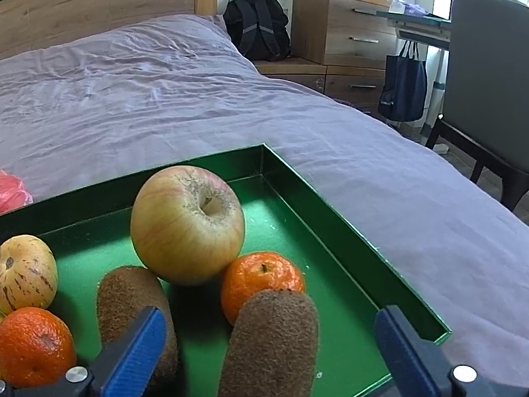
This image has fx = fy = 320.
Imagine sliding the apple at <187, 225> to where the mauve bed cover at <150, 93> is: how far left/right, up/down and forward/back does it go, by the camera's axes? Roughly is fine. 7 inches to the left / 10 inches up / 15 inches forward.
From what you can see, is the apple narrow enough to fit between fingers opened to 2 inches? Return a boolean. False
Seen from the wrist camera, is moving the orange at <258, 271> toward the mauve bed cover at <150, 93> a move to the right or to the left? Left.
